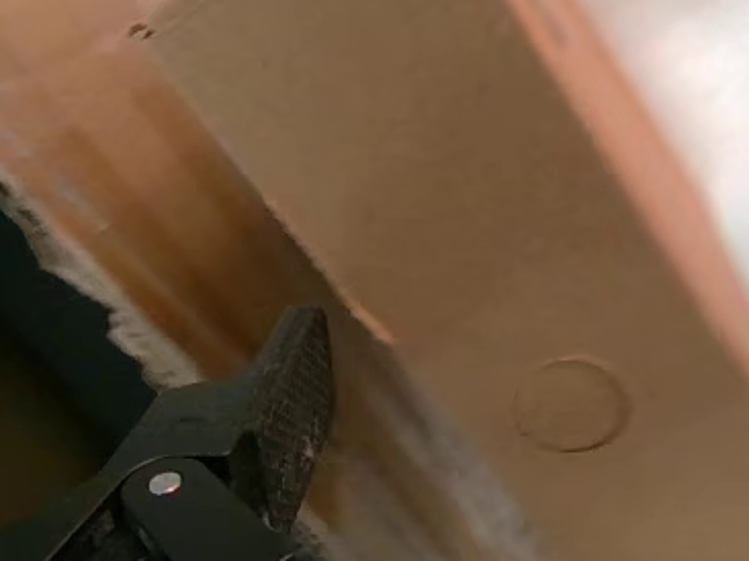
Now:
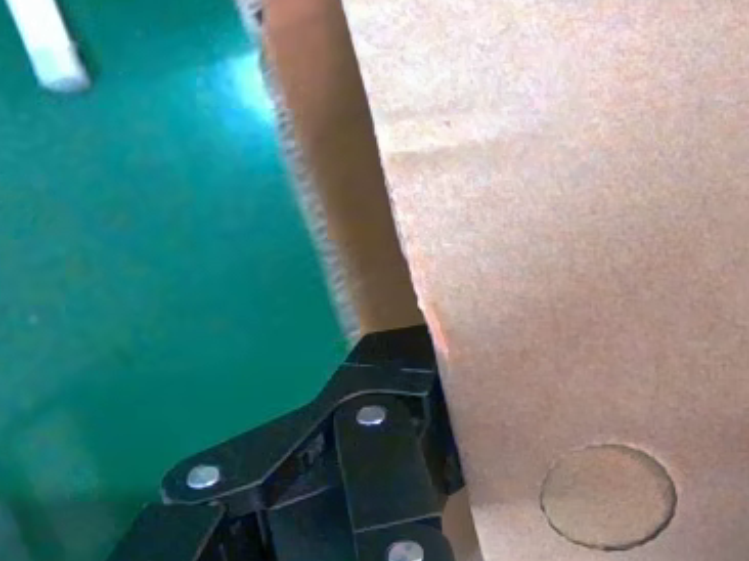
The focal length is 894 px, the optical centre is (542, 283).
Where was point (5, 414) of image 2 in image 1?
out of view
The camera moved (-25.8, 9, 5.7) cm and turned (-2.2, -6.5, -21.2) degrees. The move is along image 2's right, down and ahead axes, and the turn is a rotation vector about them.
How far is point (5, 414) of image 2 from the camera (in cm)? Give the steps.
Match in image 1: out of view, so can't triangulate
Estimated depth ≈ 161.7 cm
